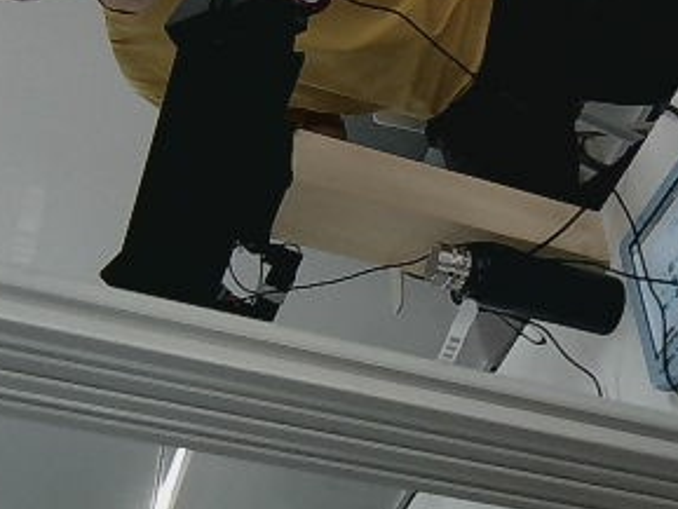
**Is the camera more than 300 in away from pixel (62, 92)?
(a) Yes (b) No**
b

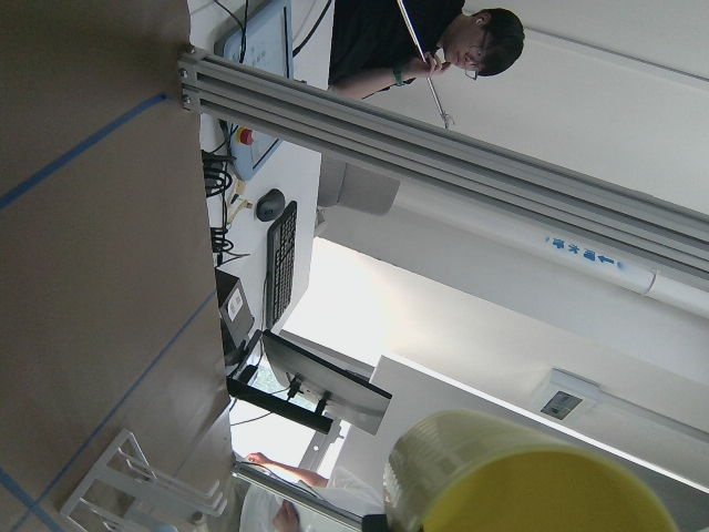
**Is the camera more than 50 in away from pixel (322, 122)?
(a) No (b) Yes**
a

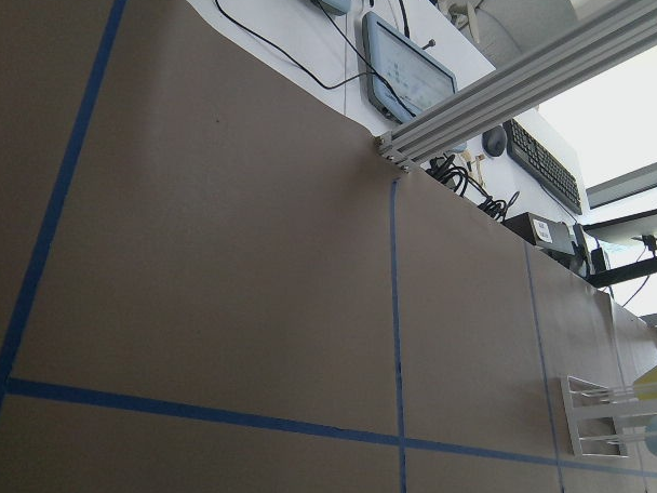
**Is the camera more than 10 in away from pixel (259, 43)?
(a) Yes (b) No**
a

